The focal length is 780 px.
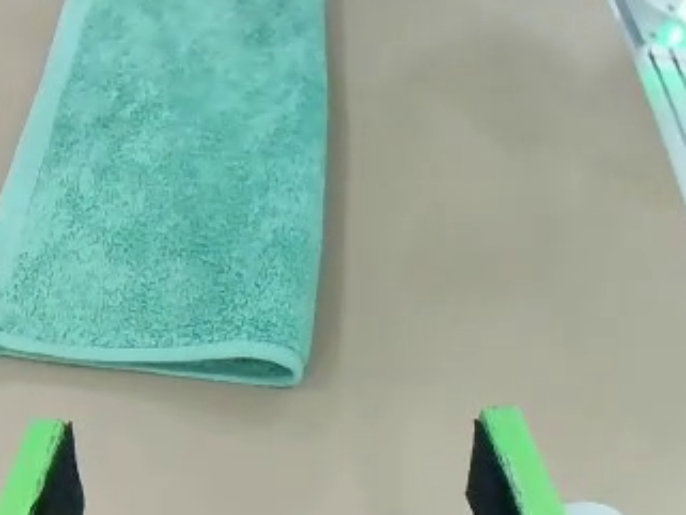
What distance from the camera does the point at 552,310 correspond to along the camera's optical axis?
1.290 feet

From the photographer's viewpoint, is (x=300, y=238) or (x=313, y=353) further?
(x=300, y=238)

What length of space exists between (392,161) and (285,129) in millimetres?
63

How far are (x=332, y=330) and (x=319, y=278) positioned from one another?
0.03 metres

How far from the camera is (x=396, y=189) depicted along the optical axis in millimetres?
422

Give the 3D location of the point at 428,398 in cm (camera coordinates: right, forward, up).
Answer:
(4.0, 35.6, -6.6)

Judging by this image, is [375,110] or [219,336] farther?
[375,110]

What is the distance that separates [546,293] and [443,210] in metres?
0.07

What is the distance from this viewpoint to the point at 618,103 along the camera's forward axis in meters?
0.49

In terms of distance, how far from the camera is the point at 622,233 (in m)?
0.43

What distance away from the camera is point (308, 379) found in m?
0.35

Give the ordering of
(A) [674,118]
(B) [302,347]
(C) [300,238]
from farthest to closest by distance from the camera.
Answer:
(A) [674,118] > (C) [300,238] > (B) [302,347]

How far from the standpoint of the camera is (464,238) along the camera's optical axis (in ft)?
1.35

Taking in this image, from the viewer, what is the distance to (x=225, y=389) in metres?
0.34

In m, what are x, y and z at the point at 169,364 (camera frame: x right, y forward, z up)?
(-0.078, 0.342, -0.049)

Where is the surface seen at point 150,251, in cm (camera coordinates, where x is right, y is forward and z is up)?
(-9.5, 37.5, 0.3)

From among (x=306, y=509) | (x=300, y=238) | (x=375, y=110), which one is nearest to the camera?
(x=306, y=509)

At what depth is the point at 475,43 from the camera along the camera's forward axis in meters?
0.50

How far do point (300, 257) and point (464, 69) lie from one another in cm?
18.7

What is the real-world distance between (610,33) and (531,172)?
171 mm

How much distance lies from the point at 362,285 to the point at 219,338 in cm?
7.8

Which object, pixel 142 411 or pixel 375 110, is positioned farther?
pixel 375 110

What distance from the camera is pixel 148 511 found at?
1.007ft
